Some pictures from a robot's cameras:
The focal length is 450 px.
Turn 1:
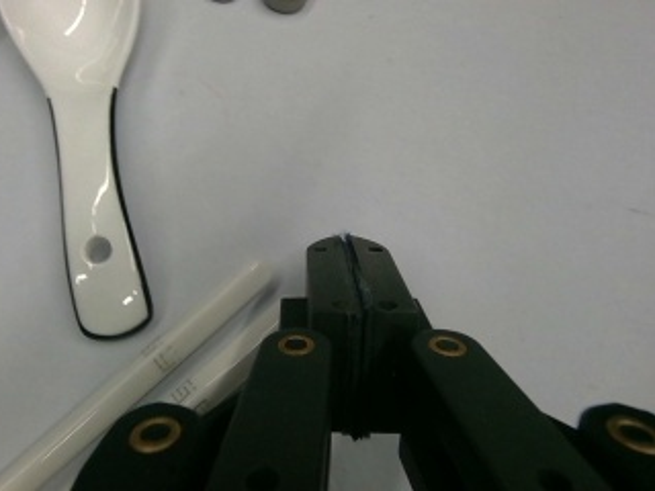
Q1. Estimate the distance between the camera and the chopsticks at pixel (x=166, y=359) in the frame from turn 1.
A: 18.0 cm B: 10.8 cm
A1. B: 10.8 cm

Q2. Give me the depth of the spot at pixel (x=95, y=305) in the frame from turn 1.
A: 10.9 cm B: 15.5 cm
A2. A: 10.9 cm

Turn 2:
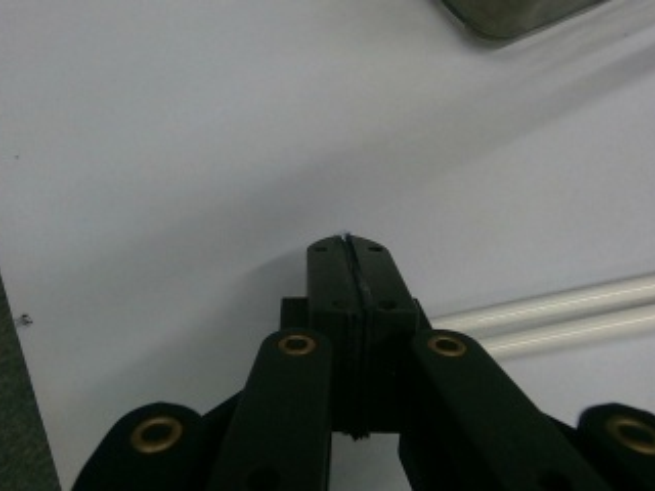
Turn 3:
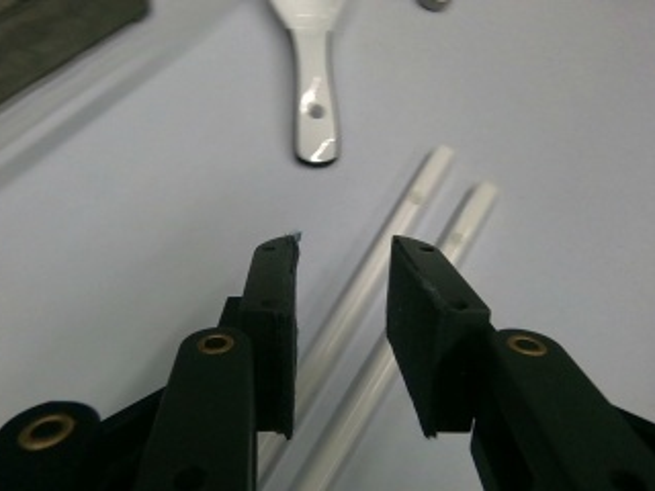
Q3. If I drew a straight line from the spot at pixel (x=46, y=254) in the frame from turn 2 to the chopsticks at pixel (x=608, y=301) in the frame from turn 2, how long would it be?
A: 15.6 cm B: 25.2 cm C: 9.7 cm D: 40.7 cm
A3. A: 15.6 cm

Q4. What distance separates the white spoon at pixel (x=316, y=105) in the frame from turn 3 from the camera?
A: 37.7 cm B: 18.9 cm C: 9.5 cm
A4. B: 18.9 cm

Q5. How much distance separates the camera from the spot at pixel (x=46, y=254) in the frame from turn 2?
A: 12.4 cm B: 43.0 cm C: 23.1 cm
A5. A: 12.4 cm

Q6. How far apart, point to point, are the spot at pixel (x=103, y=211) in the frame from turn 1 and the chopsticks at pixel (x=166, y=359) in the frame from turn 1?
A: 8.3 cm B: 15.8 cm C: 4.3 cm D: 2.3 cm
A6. C: 4.3 cm

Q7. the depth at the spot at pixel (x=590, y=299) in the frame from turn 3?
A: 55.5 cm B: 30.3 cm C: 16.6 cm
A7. C: 16.6 cm

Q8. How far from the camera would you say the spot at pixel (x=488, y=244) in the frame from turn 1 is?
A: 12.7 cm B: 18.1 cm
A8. A: 12.7 cm

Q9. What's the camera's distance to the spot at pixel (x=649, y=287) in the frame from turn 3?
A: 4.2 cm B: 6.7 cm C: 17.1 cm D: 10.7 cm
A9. C: 17.1 cm

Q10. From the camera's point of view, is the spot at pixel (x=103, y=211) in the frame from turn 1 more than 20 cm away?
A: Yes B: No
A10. B: No

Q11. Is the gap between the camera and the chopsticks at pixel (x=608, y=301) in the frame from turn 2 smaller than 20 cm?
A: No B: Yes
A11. B: Yes

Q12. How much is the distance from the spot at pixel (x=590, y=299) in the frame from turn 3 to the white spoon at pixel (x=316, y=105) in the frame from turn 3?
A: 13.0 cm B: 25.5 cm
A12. A: 13.0 cm

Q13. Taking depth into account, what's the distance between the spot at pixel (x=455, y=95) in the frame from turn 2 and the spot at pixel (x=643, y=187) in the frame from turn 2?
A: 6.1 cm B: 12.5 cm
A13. A: 6.1 cm

